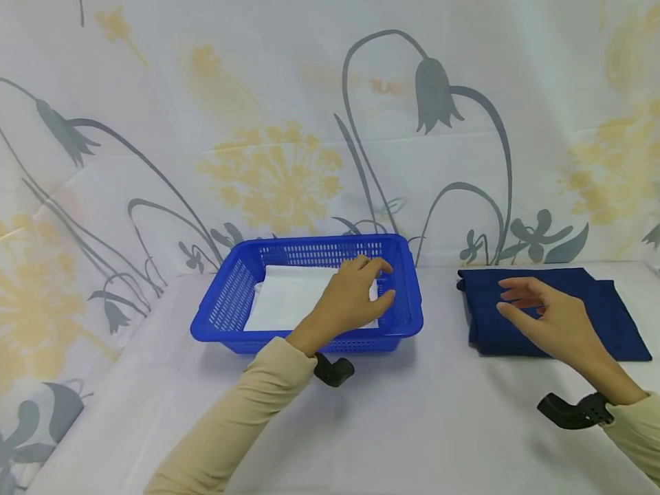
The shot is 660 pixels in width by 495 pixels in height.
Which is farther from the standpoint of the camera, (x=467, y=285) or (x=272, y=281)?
(x=272, y=281)

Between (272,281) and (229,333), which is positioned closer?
(229,333)

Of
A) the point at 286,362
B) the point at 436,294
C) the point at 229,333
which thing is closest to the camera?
the point at 286,362

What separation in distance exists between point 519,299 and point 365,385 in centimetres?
26.4

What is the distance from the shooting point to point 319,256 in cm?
70.5

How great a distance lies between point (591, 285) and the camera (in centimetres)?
58.0

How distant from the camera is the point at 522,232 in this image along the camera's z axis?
2.090 ft

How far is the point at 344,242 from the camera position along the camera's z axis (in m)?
0.69

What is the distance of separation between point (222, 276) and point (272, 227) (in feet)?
0.49

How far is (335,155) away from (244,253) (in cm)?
29.1

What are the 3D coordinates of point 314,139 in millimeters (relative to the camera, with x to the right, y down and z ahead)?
(-26, -198, 553)

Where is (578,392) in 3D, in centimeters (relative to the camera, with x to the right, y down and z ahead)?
(35.4, 22.9, 45.9)

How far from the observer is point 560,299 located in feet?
1.23

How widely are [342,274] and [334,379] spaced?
5.59 inches

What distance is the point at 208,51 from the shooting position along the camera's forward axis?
479mm

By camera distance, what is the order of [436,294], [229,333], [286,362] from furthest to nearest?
[436,294]
[229,333]
[286,362]

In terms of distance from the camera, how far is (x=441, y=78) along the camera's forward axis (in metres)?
0.47

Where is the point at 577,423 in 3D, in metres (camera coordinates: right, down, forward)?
(0.259, 0.203, 0.337)

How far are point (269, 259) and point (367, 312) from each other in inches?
14.49

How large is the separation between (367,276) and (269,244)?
0.34 m

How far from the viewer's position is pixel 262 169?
1.982 feet

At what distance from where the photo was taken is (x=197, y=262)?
77.1 cm
